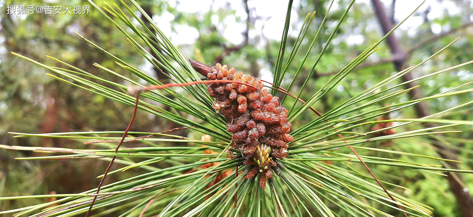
need width of the brown pollen cone at pixel (250,117) Answer: 1.2 inches
